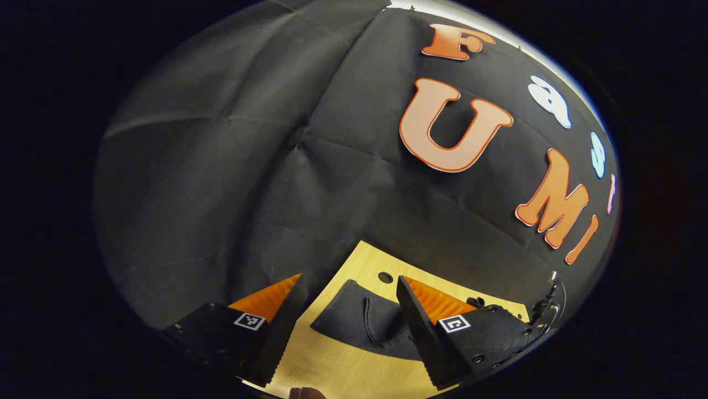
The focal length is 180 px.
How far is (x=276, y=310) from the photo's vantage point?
82 mm

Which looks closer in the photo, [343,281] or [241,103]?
[241,103]

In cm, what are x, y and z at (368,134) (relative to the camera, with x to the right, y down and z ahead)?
(5.0, -27.2, 56.9)

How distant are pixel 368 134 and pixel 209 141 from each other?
49.0 cm

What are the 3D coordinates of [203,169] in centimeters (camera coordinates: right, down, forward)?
(-35.0, -9.1, 29.5)

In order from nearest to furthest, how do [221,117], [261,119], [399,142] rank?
1. [221,117]
2. [261,119]
3. [399,142]

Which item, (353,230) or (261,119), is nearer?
(261,119)

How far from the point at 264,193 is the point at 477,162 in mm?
698

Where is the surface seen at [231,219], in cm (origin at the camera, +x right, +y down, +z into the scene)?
(-36.1, 5.4, 43.1)

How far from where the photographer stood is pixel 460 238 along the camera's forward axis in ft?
1.783

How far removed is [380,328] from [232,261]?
54.4 centimetres

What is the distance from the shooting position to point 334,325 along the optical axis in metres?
0.312

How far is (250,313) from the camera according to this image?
2.82 inches

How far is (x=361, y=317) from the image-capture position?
14.15 inches

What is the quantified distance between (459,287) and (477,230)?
345 mm

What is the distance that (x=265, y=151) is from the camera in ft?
1.447

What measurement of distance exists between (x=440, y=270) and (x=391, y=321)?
373 millimetres

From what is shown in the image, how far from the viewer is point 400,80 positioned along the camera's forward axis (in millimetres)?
464

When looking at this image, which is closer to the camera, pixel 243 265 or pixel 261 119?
pixel 261 119

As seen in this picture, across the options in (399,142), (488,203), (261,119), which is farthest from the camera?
(399,142)

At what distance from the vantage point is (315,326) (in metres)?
0.292

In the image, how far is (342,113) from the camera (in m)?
0.525

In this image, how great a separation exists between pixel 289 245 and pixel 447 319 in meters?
0.717
